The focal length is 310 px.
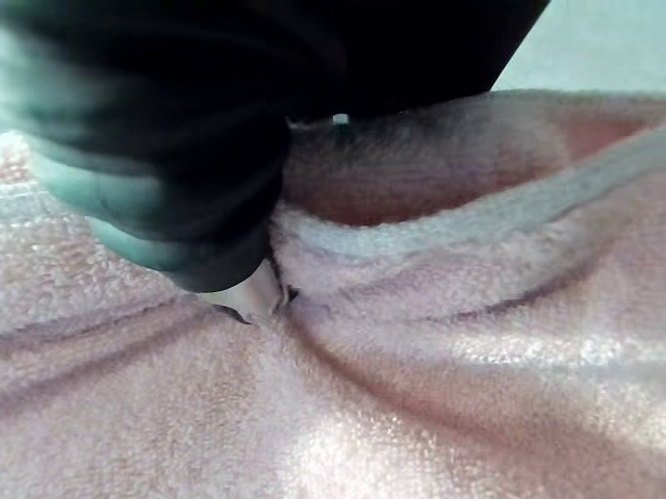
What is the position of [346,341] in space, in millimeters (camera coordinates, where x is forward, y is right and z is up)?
(87, 6, -22)

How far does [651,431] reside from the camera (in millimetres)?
81

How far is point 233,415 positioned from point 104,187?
68 millimetres

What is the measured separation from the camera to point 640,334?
3.31 inches

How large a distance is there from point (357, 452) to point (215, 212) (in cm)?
7.0

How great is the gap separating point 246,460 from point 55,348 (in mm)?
64

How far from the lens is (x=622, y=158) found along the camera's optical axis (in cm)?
9.1

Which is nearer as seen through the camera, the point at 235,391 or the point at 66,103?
the point at 66,103

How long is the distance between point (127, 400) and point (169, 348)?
0.017m

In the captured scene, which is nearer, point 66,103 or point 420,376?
point 66,103

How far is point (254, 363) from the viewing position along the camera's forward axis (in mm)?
94

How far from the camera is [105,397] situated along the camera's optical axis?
0.294 ft

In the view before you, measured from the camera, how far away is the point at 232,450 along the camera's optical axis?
0.086 m

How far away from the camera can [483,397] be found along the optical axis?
82mm

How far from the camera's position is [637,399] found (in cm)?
8.0

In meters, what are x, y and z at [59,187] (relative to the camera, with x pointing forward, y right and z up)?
(0.067, -0.057, 0.016)

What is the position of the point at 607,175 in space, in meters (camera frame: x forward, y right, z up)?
(0.093, 0.085, 0.026)

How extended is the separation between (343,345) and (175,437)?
5.4 centimetres

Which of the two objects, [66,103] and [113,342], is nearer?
[66,103]

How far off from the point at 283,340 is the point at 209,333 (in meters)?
0.027

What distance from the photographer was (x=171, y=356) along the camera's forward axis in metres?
0.098
